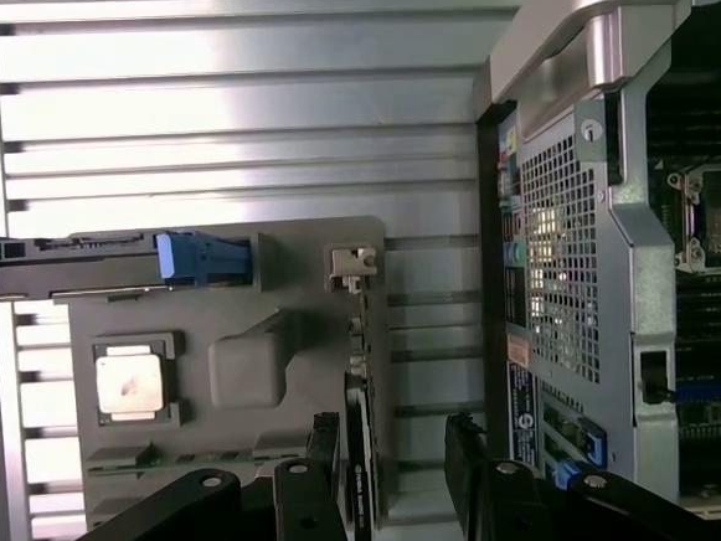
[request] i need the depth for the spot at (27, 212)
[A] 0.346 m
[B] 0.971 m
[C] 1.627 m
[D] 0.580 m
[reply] A
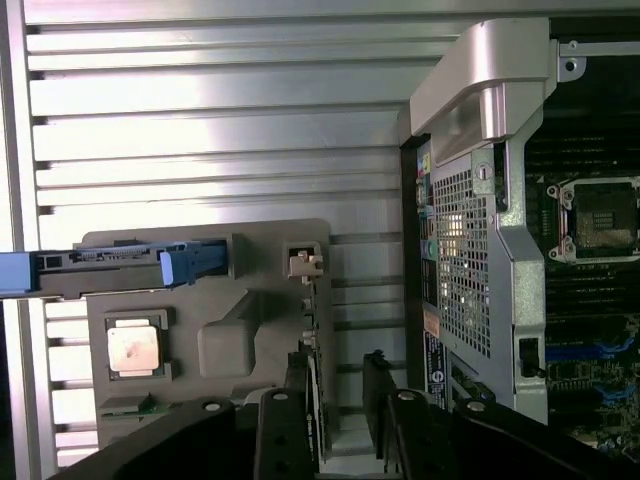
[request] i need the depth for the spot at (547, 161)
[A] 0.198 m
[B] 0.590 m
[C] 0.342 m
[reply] C
